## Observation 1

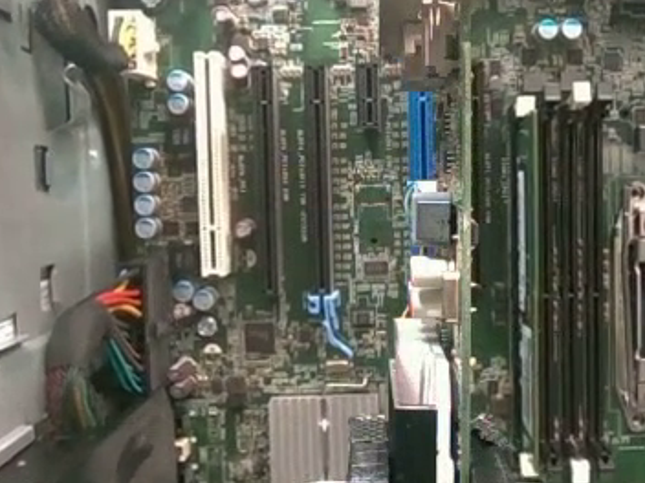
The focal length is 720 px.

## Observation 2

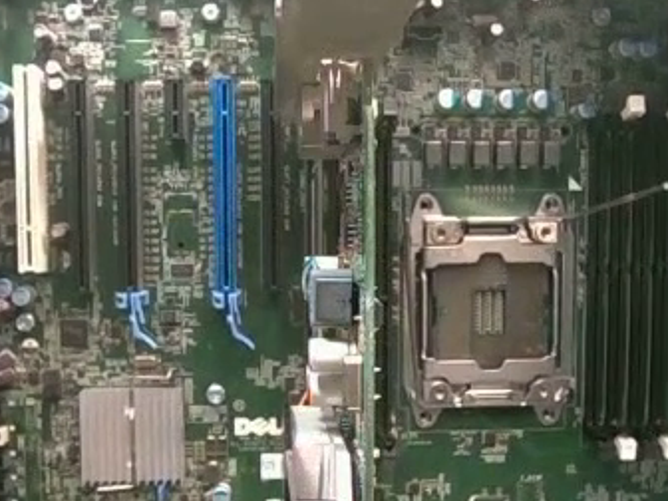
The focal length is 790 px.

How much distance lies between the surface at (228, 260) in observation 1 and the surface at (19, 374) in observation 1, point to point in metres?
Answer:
Straight-line distance, the surface at (228, 260) in observation 1 to the surface at (19, 374) in observation 1: 0.089 m.
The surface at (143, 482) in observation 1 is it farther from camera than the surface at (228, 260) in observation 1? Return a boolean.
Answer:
False
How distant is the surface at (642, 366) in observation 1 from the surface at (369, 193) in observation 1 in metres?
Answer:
Going straight from the surface at (369, 193) in observation 1 to the surface at (642, 366) in observation 1 covers 0.131 m.
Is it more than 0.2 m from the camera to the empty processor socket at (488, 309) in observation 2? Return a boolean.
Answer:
True
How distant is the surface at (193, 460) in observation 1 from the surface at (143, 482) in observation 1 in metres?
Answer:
The direct distance between the surface at (143, 482) in observation 1 and the surface at (193, 460) in observation 1 works out to 0.057 m.
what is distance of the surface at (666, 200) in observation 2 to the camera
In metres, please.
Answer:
Relative to the camera, the surface at (666, 200) in observation 2 sits at a depth of 0.357 m.
